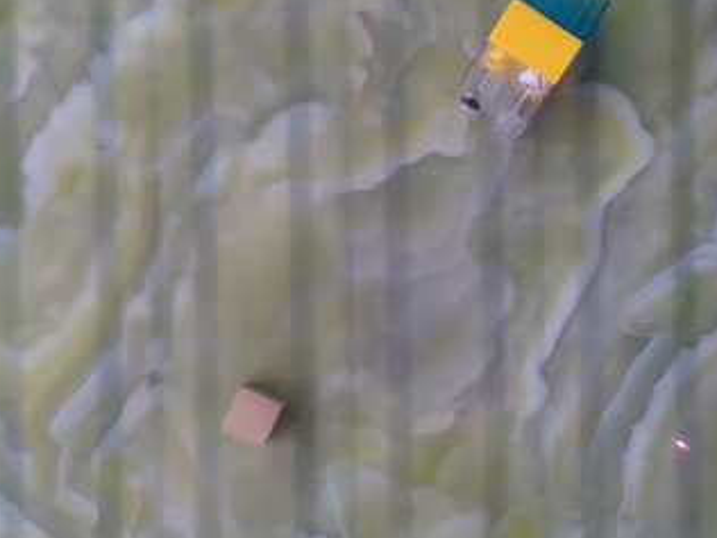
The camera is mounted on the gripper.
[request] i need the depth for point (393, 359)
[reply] 42.3 centimetres
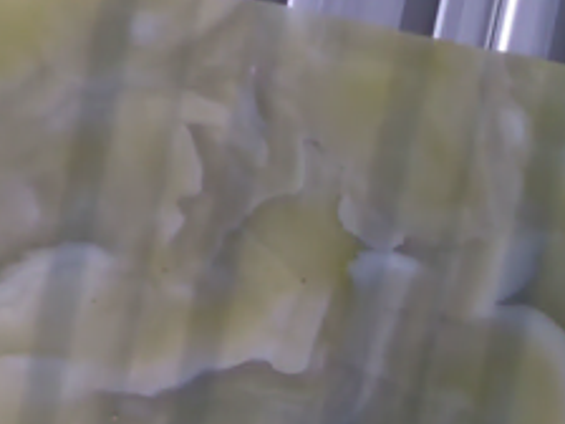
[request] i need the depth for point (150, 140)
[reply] 30.4 centimetres
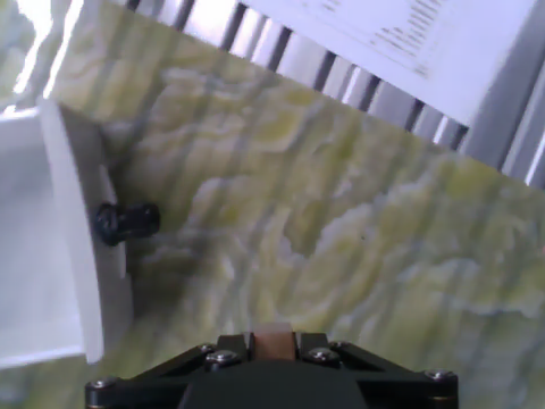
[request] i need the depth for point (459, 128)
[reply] 40.6 centimetres
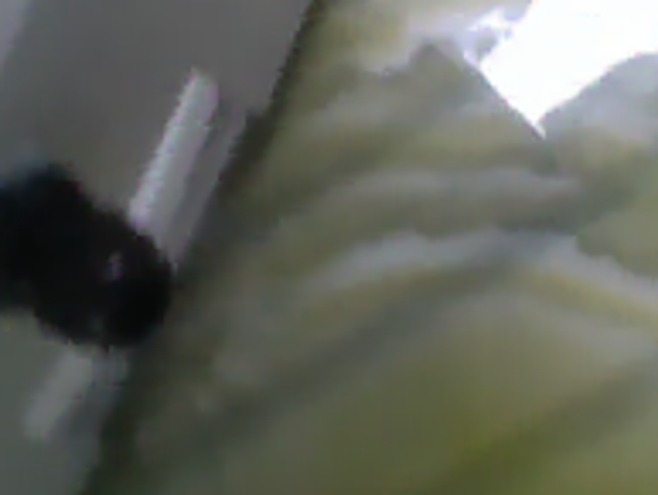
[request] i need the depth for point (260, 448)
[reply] 35.6 centimetres
